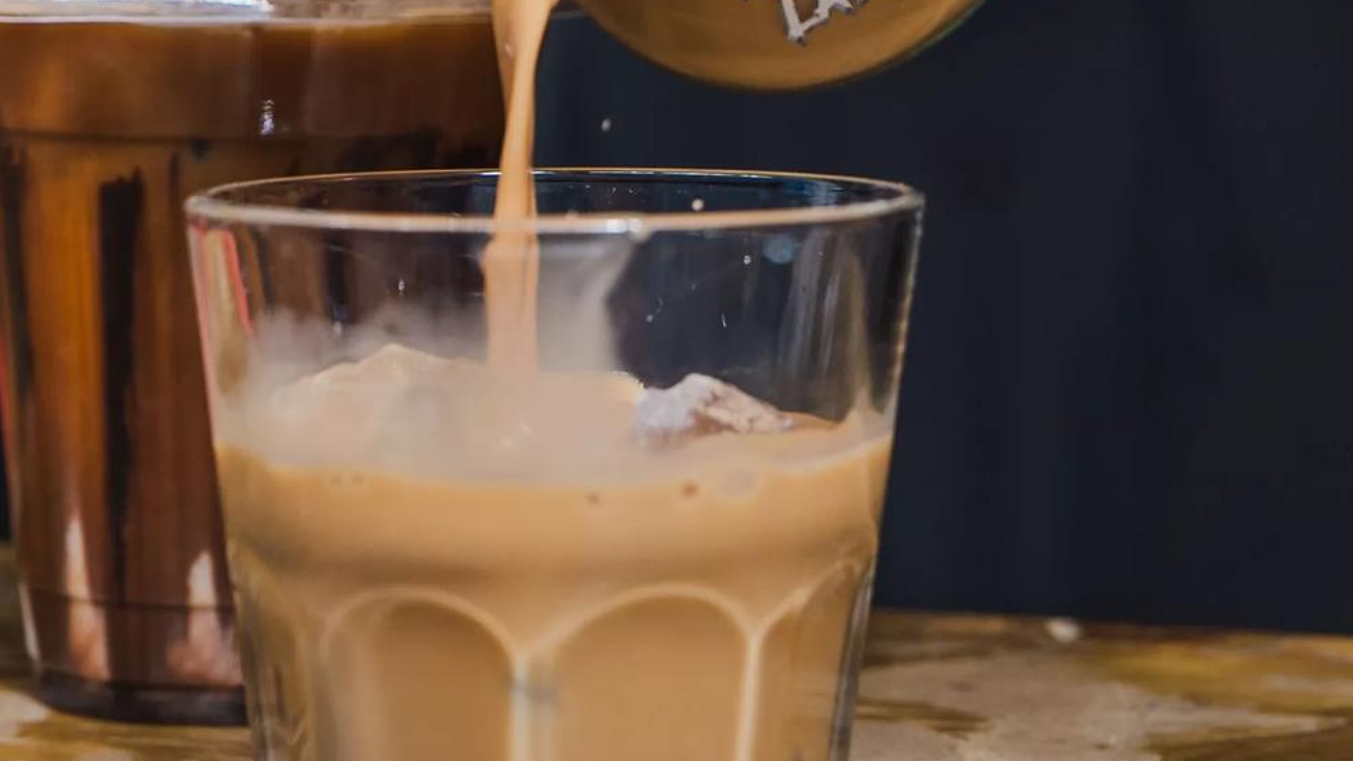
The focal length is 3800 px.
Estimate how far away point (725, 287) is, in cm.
44.7
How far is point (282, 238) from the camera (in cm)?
45.3
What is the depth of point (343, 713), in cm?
45.5
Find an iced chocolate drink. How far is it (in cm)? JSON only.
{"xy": [115, 247], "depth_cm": 57.3}
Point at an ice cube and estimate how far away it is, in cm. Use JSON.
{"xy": [702, 412], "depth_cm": 44.8}
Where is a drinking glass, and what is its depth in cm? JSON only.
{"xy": [552, 575], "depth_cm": 44.3}
